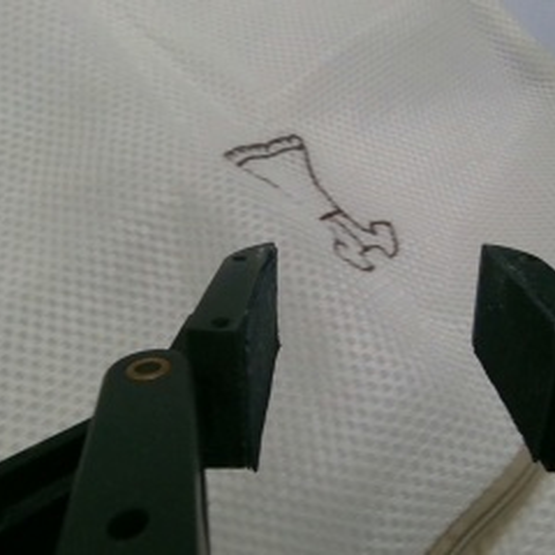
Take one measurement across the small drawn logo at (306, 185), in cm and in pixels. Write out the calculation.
True size ≈ 7.6 cm
Endpoints: (258, 143), (389, 258)
Size in the image = √((389 - 258)² + (258 - 143)²) = 174 px
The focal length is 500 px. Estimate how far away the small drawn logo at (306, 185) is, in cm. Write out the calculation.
Depth = focal length · true size / size in the image = 500 · 7.6 / 174 = 21.8 cm
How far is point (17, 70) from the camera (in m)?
0.201
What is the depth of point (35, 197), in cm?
18.3
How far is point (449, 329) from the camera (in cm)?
20.7
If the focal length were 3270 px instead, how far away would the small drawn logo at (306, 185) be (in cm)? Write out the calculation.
Depth = focal length · true size / size in the image = 3270 · 7.6 / 174 = 142.8 cm
